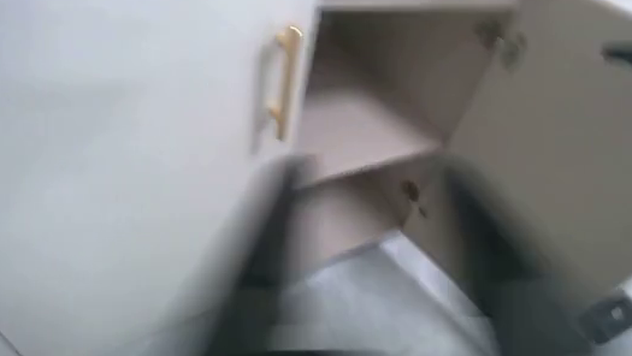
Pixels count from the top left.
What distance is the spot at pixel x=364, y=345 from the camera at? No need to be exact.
The camera is 0.89 meters from the spot at pixel x=364, y=345.
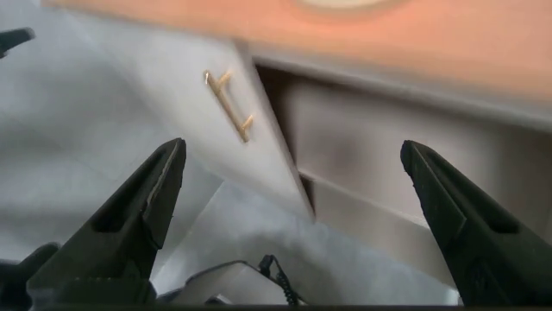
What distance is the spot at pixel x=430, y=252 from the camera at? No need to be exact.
The camera is 0.68 meters from the spot at pixel x=430, y=252.
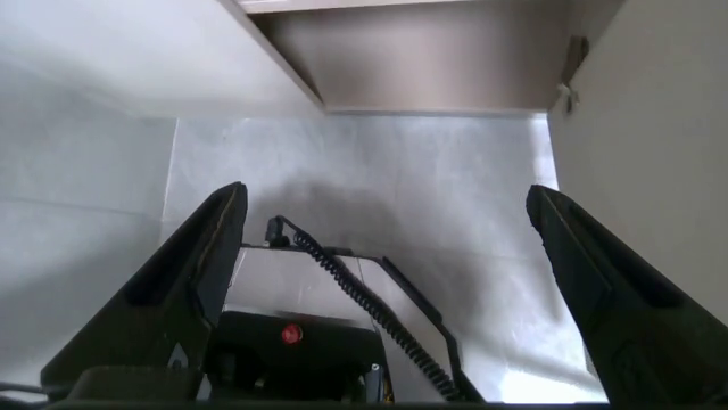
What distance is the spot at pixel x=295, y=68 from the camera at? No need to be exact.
The camera is 0.70 meters from the spot at pixel x=295, y=68.
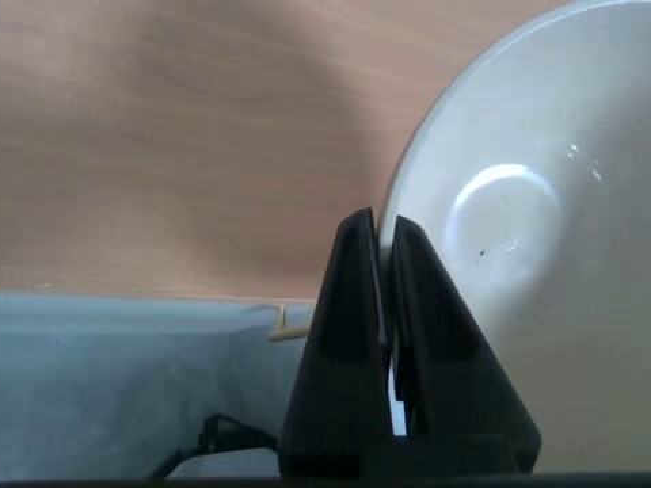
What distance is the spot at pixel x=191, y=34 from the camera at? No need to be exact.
The camera is 0.22 meters from the spot at pixel x=191, y=34.
